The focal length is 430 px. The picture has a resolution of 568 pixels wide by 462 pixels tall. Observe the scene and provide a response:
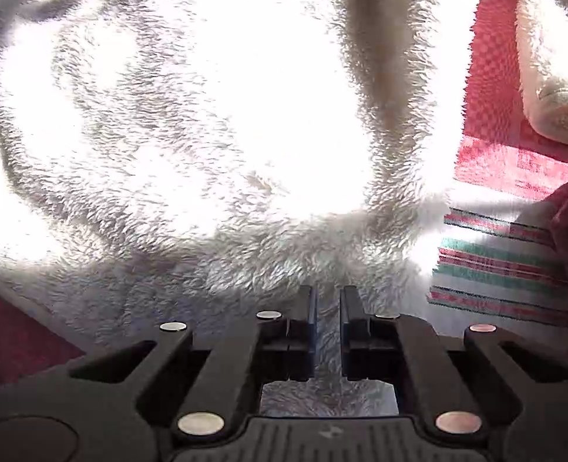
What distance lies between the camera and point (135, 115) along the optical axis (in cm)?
22.3

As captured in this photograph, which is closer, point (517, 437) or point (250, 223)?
point (517, 437)

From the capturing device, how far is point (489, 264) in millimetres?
210

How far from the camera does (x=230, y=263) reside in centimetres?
20.3

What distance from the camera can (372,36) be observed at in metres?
0.208

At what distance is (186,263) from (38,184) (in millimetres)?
106

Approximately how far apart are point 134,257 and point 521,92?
0.763 feet

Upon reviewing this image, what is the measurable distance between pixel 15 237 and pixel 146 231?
0.090 m

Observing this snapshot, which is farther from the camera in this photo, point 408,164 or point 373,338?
point 408,164

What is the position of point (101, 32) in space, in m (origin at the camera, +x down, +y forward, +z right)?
(-0.121, 0.237, -0.118)

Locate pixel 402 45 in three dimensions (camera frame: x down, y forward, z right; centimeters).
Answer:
(-9.3, 20.0, 5.9)

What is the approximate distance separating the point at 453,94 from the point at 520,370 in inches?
6.57

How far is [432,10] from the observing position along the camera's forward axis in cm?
19.4

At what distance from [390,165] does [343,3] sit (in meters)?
0.097

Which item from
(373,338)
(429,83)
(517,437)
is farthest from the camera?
(429,83)

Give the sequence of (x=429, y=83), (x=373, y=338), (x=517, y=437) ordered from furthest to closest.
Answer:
(x=429, y=83) > (x=373, y=338) > (x=517, y=437)

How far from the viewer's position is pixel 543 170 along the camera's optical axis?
0.701 feet

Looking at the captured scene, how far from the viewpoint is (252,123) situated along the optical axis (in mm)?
213

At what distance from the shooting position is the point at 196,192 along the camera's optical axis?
211 mm

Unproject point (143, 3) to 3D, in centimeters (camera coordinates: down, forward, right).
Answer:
(-13.8, 23.5, -9.1)

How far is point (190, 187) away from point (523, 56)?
0.201 m

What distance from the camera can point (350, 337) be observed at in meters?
0.100

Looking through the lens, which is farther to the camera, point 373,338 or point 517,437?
point 373,338
